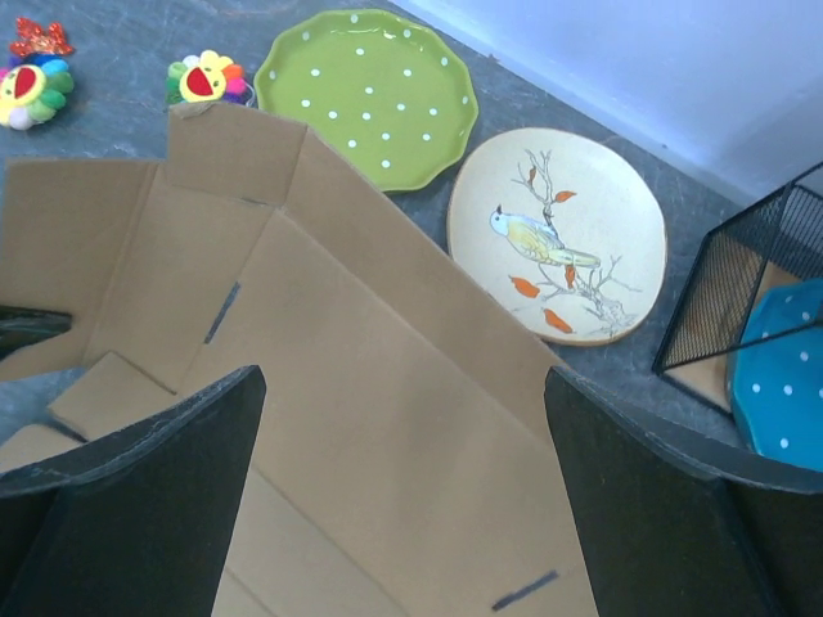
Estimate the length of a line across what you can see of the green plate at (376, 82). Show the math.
True span ≈ 19.3 cm
Opposite edges: (288, 30), (465, 149)
Apparent span = √((465 - 288)² + (149 - 30)²) = 213 px
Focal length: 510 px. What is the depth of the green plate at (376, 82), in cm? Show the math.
Depth = focal length · true span / apparent span = 510 · 19.3 / 213 = 46.2 cm
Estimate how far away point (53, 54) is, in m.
0.419
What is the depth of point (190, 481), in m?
0.101
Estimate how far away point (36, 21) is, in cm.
43.9
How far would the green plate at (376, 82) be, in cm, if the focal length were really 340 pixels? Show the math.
Depth = focal length · true span / apparent span = 340 · 19.3 / 213 = 30.8 cm
